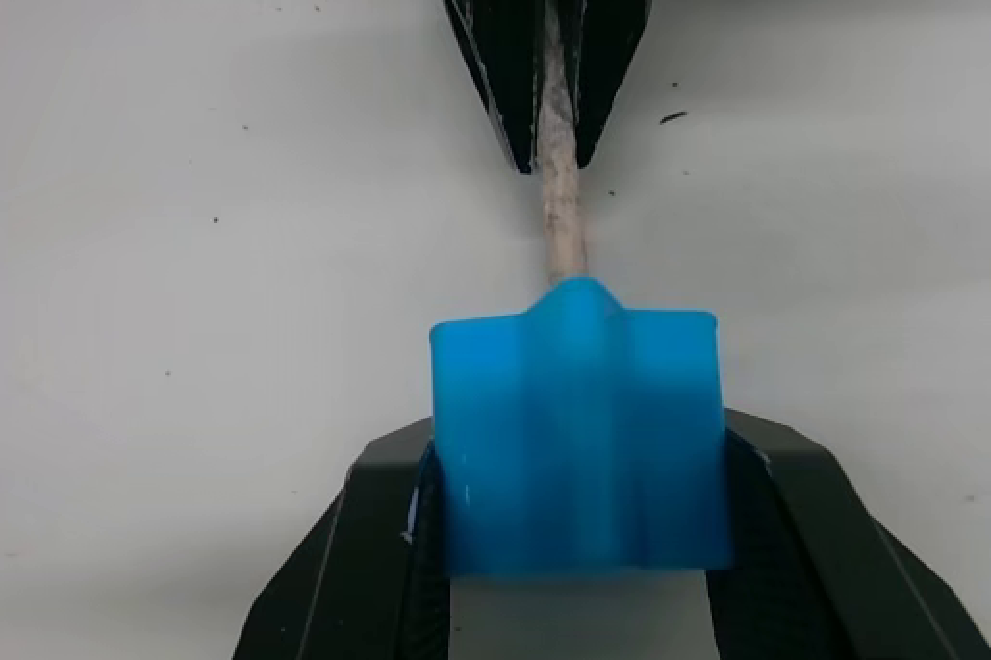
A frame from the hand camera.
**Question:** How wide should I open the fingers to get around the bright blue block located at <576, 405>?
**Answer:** 3.1 cm.

